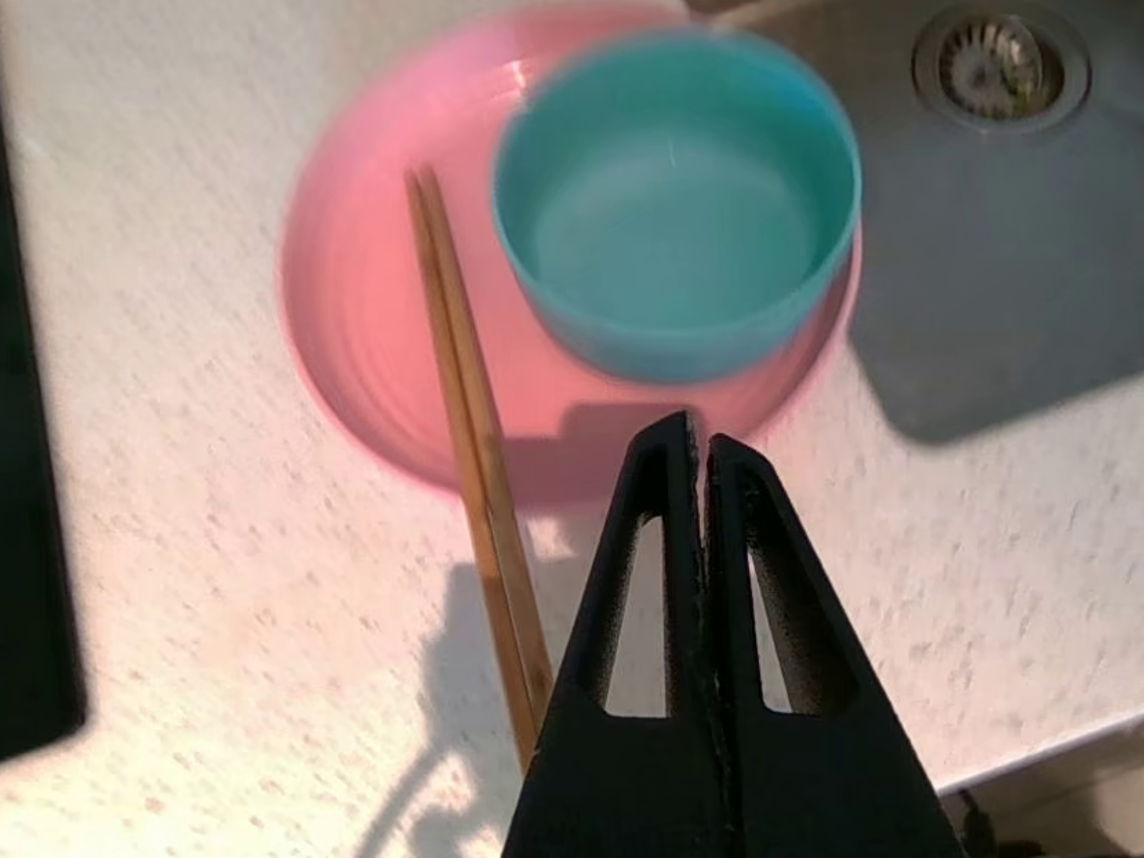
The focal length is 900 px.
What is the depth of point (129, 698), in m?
0.307
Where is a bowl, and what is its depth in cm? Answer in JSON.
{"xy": [678, 153], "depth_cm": 33.0}
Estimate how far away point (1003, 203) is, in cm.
55.9
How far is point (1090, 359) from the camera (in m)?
0.526
